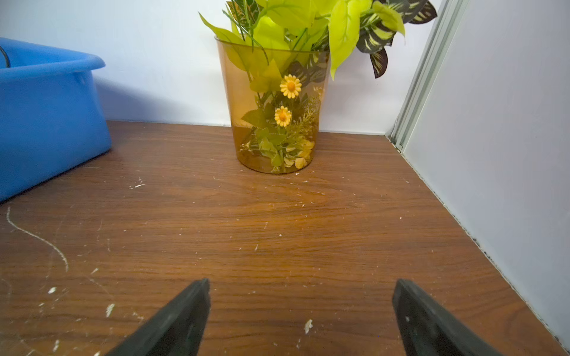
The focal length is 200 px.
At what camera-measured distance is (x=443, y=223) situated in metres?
0.277

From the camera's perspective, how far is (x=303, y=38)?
22.5 cm

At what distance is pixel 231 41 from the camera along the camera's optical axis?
22.9cm

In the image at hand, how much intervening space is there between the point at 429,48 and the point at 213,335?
555 mm

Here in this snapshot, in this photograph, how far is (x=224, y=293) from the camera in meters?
0.186

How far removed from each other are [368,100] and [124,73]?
51.4 cm

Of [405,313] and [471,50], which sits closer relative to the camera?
[405,313]

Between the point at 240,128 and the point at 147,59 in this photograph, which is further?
the point at 147,59

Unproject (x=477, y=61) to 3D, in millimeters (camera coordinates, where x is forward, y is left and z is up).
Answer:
(326, -299, 180)

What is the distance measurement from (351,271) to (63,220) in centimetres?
33.9

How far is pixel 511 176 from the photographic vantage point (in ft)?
0.902

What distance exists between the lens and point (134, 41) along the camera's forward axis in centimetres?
36.6

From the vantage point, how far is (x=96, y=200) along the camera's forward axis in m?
0.264

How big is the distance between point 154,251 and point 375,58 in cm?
36.7

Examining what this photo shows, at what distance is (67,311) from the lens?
168mm

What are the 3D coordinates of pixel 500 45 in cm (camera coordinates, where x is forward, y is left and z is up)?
(29.1, -30.0, 18.3)

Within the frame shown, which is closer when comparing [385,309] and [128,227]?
[385,309]

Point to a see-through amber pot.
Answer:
(243, 101)
